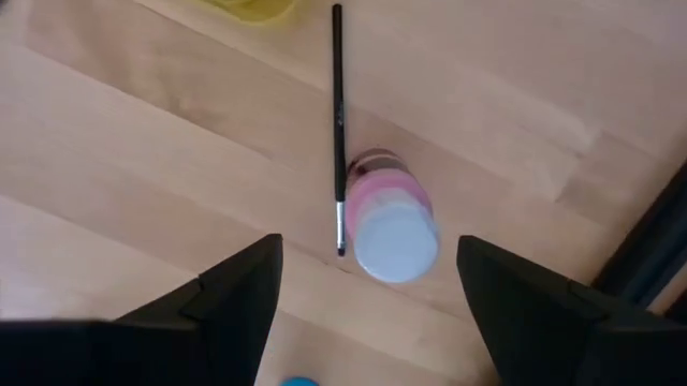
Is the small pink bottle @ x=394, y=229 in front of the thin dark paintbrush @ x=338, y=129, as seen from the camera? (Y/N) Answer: Y
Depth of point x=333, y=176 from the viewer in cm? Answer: 20.6 cm
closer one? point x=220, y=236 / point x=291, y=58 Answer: point x=291, y=58
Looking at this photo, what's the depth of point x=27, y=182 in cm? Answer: 21.3 cm
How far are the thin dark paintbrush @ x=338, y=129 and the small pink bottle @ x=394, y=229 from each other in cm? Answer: 9.8 cm
